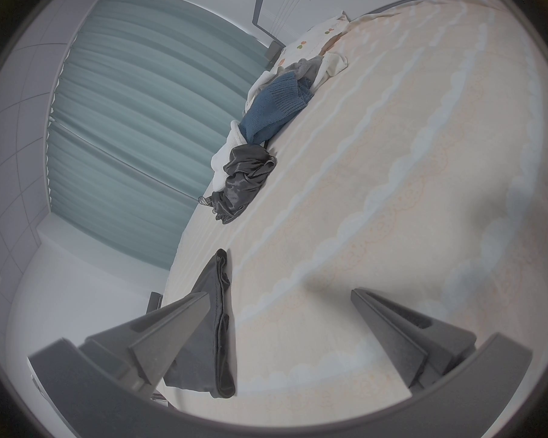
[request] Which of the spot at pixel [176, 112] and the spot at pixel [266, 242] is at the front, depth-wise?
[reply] The spot at pixel [266, 242].
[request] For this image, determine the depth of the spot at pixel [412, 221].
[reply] 2.9 inches.
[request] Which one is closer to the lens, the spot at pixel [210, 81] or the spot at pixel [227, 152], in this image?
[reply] The spot at pixel [227, 152].
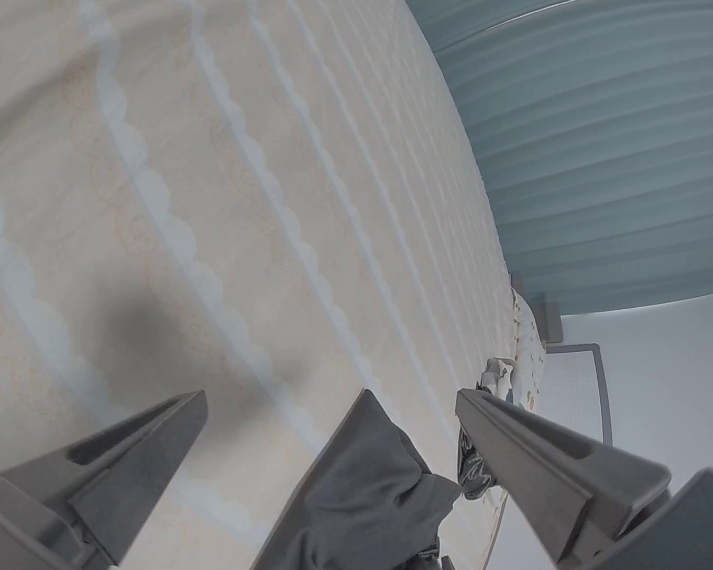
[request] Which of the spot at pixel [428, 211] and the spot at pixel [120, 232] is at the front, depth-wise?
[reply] The spot at pixel [120, 232].
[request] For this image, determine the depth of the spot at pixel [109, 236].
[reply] 3.7 inches.
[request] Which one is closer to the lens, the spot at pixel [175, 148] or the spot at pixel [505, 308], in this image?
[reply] The spot at pixel [175, 148].
